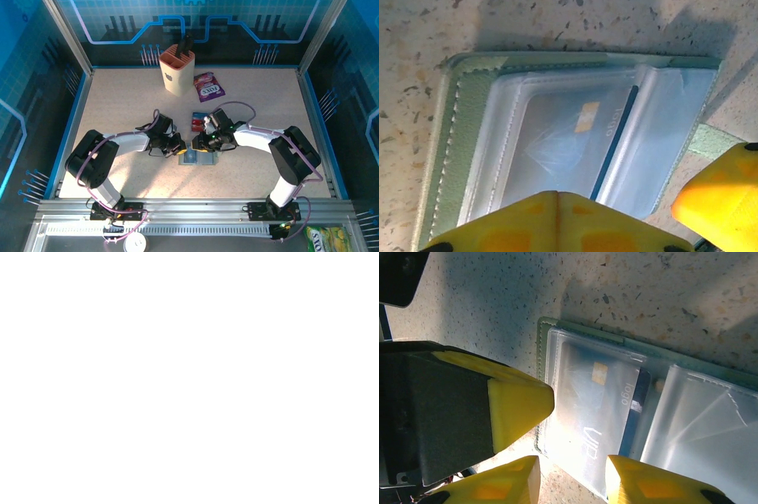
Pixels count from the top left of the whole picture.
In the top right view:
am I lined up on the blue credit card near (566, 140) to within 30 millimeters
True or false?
True

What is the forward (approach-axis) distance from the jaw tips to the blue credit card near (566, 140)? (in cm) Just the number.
1.9

